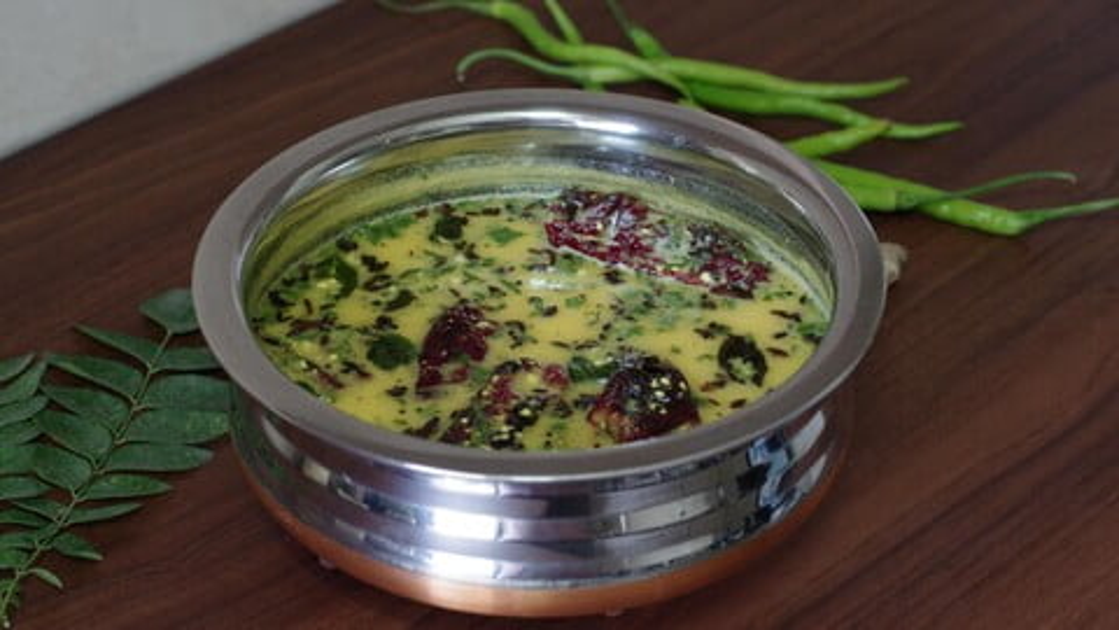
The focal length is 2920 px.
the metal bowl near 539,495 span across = 0.149 m
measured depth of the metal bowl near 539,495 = 0.651 m
